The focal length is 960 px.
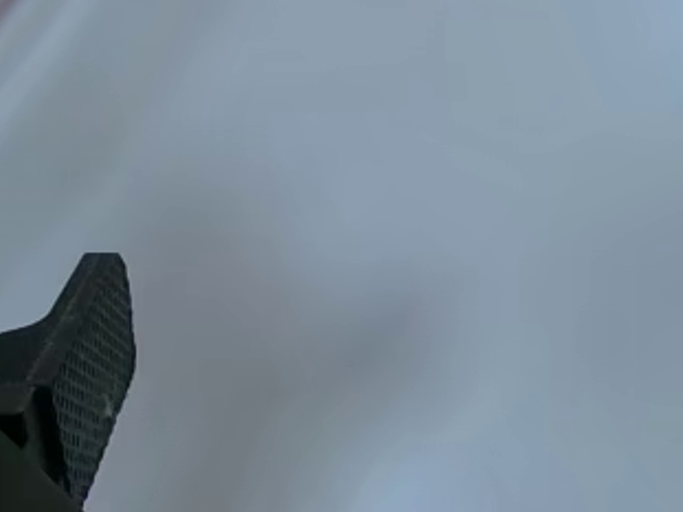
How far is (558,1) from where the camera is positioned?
0.446m

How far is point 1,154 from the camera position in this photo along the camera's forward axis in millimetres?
401

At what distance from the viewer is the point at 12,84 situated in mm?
404

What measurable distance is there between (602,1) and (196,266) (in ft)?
0.750

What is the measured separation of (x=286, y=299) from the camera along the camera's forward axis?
41.5 centimetres

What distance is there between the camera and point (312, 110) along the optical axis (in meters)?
0.423

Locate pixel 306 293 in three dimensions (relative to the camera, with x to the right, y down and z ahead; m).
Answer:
(-0.015, 0.016, 0.417)

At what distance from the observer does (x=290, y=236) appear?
1.369ft

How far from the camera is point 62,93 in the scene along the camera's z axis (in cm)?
40.7

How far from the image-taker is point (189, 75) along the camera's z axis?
0.416 m

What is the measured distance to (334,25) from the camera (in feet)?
1.405

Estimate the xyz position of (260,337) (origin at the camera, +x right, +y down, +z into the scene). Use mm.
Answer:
(-35, 35, 413)

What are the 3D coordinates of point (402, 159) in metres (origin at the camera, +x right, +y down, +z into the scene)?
(0.028, -0.043, 0.428)
